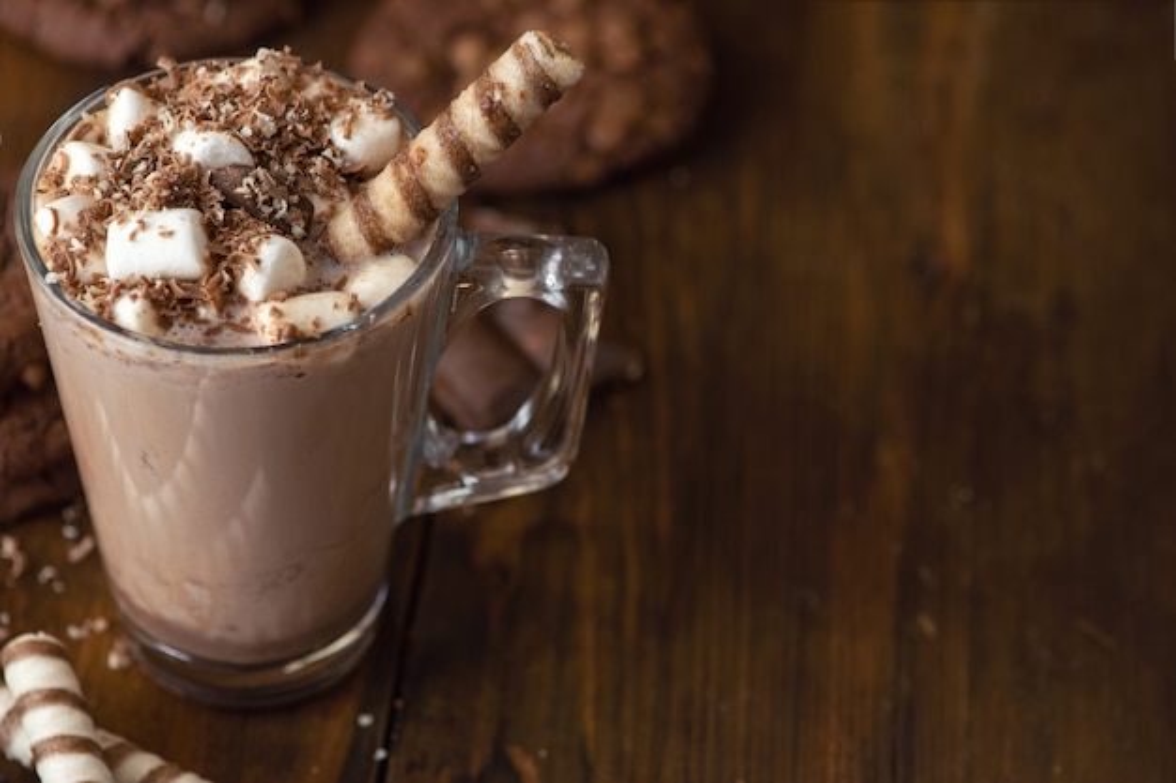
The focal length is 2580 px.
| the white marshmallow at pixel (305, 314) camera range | 44.6 cm |
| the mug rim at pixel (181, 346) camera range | 44.2 cm |
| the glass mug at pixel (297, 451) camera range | 47.3 cm |
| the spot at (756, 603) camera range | 56.1 cm |
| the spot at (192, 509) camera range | 48.4 cm |
